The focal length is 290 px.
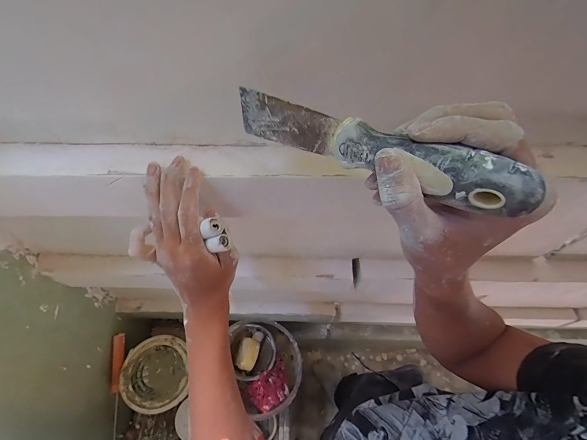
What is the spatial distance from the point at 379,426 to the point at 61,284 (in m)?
0.629

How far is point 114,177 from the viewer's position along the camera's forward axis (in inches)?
11.19

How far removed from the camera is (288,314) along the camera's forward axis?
760mm

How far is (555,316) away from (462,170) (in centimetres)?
87.6

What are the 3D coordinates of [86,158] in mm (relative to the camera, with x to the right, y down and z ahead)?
(-209, -62, 289)

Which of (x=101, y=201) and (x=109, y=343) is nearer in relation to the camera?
(x=101, y=201)

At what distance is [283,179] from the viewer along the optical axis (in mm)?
286

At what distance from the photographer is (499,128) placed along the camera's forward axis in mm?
144

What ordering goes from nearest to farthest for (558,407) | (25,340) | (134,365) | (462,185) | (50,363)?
(462,185) < (558,407) < (25,340) < (50,363) < (134,365)

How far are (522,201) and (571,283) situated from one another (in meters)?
0.529

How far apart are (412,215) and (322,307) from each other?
25.08 inches

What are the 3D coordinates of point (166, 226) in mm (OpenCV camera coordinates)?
(-122, 7, 276)

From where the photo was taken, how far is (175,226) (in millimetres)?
274

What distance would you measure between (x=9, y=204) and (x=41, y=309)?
0.324 meters

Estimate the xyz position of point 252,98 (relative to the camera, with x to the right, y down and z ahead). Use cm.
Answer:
(-3.1, -9.0, 21.6)

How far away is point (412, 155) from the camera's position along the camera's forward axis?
15.7 cm

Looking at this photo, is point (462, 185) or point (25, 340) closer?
point (462, 185)

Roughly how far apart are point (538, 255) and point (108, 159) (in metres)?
0.662

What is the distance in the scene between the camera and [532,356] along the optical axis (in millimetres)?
297

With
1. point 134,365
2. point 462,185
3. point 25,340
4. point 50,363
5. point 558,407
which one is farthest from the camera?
point 134,365

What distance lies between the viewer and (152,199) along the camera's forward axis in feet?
0.899

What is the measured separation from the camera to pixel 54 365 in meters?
0.564

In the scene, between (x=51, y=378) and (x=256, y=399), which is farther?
(x=256, y=399)
